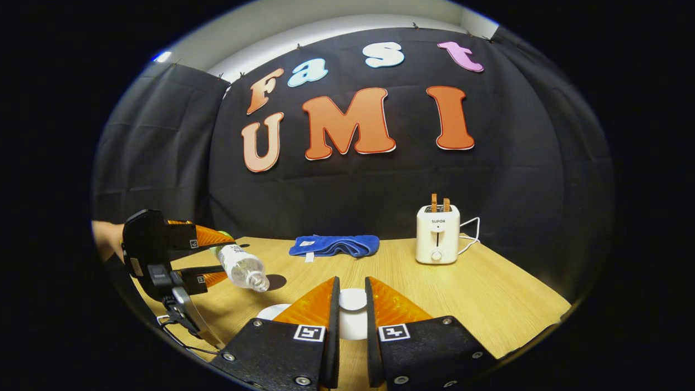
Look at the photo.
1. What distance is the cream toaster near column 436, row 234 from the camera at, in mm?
378 mm.
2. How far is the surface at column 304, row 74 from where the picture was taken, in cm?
68.7 cm.
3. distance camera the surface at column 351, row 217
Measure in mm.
674 mm.
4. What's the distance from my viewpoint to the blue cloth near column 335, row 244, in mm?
588 mm.
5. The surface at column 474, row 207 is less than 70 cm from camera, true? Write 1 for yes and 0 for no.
1
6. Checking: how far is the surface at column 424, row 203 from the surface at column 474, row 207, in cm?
19.0 cm.
